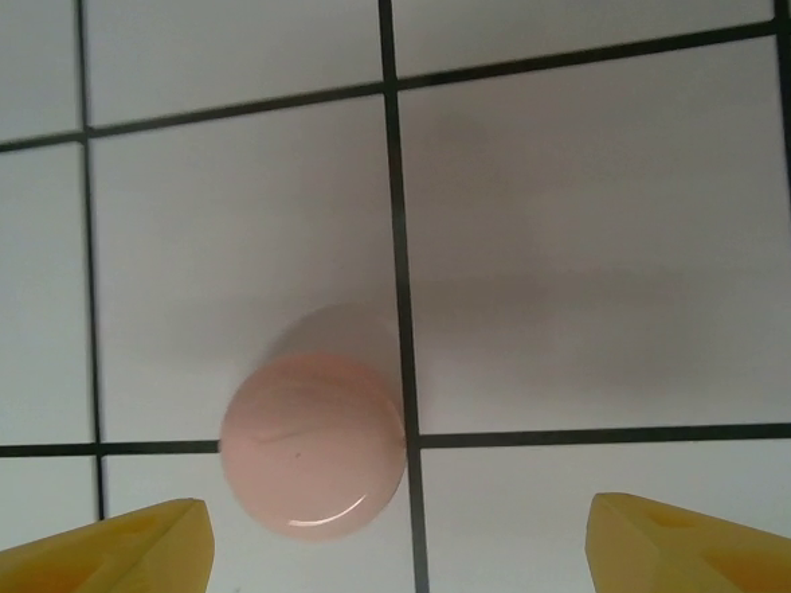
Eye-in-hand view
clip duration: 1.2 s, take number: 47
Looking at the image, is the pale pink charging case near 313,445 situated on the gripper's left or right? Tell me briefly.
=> Easy: left.
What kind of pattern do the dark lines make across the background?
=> The dark lines form a grid of large rectangles.
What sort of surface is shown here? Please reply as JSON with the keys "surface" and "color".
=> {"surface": "tiles", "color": "white"}
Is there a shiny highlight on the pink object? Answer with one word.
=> Yes
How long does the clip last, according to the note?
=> 1.2 s
